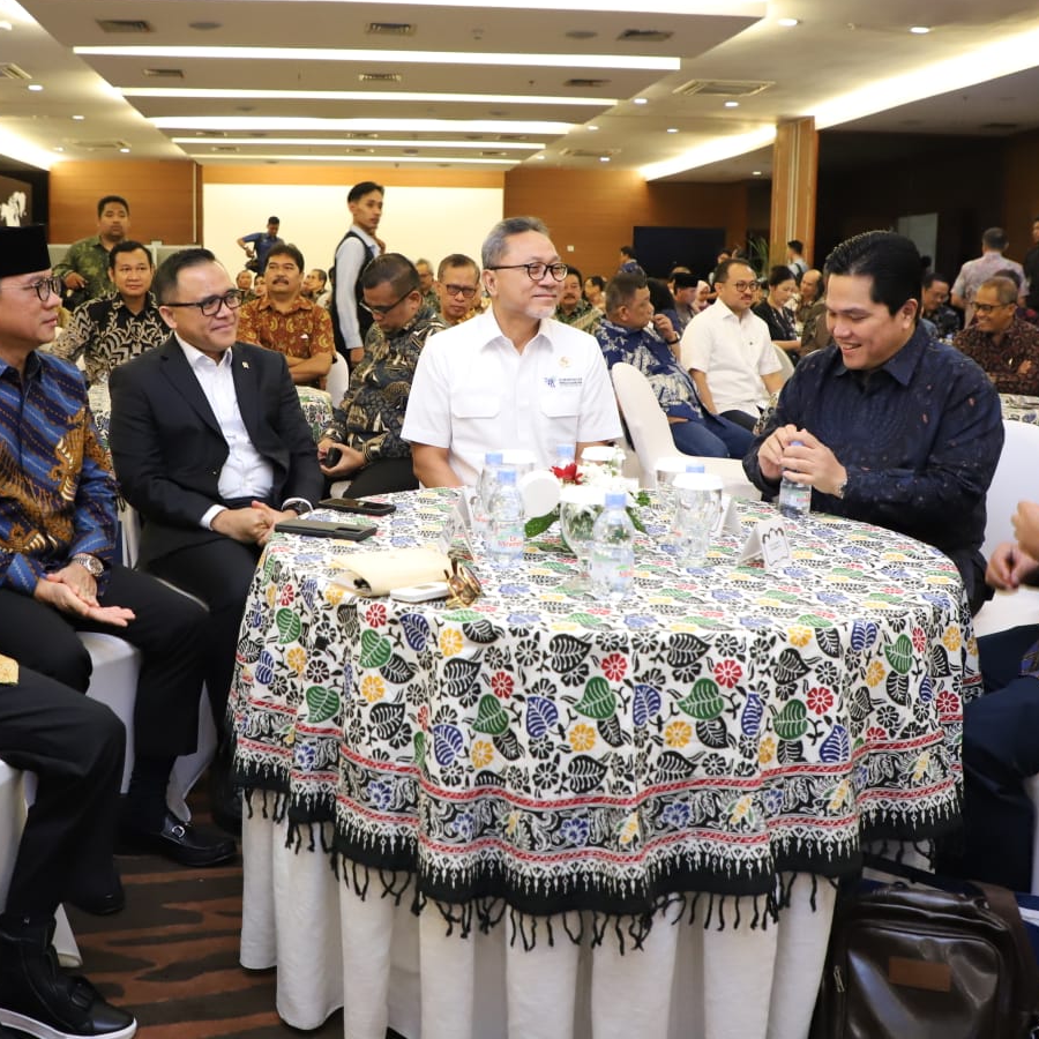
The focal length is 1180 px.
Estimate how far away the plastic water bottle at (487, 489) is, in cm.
236.1
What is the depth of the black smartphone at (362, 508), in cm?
274.8
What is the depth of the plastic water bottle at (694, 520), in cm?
216.8
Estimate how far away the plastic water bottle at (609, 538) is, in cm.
199.6
